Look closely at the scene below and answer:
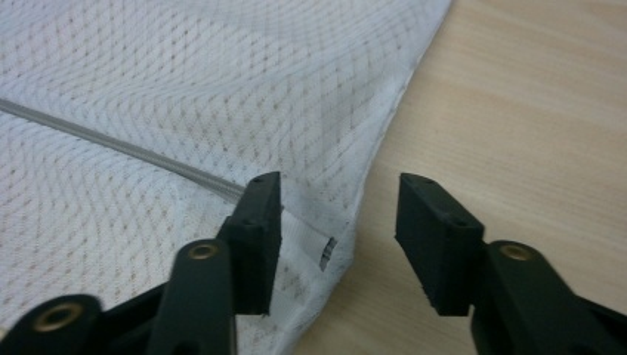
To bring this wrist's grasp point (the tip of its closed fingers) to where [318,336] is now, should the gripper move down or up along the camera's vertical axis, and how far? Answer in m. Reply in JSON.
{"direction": "down", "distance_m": 0.045}

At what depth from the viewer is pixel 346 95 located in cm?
15.0

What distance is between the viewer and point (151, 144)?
14.4cm

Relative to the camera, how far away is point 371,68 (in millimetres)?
153

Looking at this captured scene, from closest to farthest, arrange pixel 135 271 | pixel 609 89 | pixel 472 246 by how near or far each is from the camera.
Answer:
1. pixel 472 246
2. pixel 135 271
3. pixel 609 89

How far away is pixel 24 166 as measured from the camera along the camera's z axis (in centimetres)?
14.3

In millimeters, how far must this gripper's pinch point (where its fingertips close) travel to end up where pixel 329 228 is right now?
14

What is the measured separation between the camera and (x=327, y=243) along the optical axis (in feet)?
0.393

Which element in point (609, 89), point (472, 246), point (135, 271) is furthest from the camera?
point (609, 89)

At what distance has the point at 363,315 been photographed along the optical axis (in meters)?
0.126

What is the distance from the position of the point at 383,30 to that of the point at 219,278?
0.481 ft

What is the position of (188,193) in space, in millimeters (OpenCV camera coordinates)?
(-51, 6, 132)

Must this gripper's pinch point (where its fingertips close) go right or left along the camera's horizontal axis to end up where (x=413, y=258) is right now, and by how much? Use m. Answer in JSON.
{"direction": "right", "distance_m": 0.019}

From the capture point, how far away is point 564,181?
13.3 centimetres

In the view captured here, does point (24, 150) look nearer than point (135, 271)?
No

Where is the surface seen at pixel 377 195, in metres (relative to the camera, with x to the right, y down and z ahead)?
(0.027, 0.007, 0.134)

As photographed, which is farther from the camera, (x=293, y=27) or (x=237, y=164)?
(x=293, y=27)

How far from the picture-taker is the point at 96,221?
132 millimetres

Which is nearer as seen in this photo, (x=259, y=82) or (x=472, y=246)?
(x=472, y=246)

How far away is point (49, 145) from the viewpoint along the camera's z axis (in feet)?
0.480

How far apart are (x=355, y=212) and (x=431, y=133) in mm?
54

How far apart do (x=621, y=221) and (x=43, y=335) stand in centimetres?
18.4

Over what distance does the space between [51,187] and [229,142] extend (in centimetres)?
8.0

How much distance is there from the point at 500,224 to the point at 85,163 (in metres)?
0.178

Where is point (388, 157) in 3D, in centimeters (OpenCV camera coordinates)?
(3.3, -0.9, 14.1)

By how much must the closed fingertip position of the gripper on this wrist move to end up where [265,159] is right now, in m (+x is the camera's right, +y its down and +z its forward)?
(-0.029, -0.016, 0.025)

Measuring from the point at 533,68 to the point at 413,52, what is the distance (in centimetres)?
5.6
